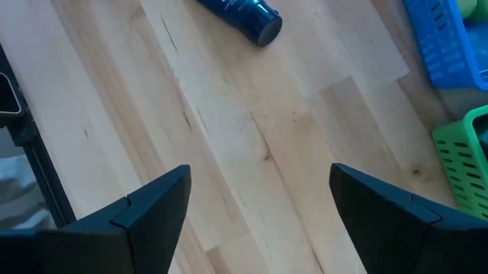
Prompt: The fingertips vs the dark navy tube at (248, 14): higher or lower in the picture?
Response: Lower.

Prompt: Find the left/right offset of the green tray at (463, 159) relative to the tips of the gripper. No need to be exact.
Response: 13 centimeters right.

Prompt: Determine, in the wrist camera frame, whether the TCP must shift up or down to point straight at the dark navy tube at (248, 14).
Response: Up.

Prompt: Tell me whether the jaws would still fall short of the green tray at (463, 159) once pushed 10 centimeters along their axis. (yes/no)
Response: No.

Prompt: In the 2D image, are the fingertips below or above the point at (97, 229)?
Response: Above.

